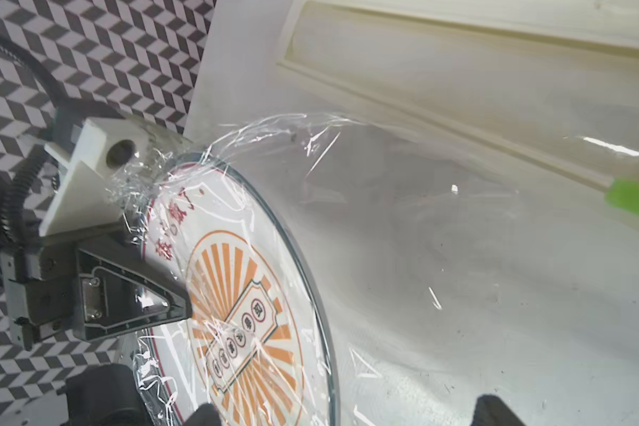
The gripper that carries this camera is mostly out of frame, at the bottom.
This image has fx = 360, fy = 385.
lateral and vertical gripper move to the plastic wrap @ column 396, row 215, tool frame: 0.077 m right; 0.057 m down.
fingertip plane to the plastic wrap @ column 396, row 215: 0.212 m.
